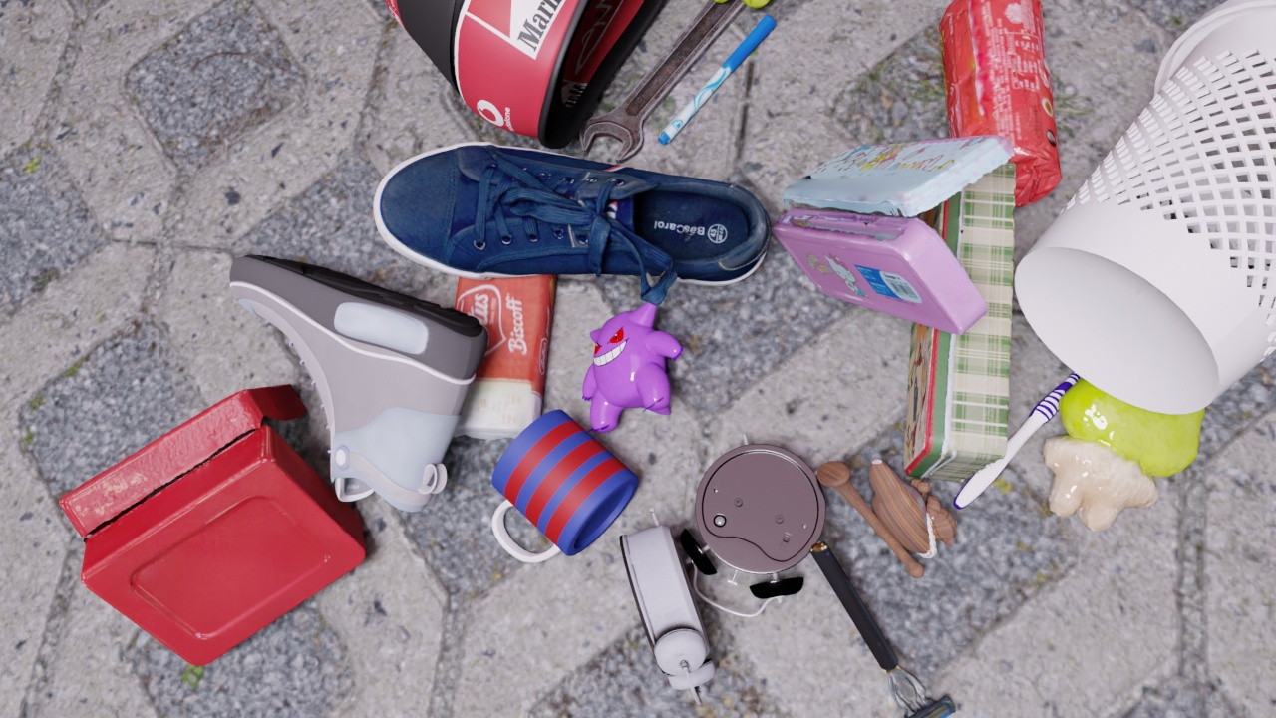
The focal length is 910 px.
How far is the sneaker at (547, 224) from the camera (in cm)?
64.7
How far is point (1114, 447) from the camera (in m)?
0.60
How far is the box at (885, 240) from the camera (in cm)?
59.6
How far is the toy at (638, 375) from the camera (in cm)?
68.3
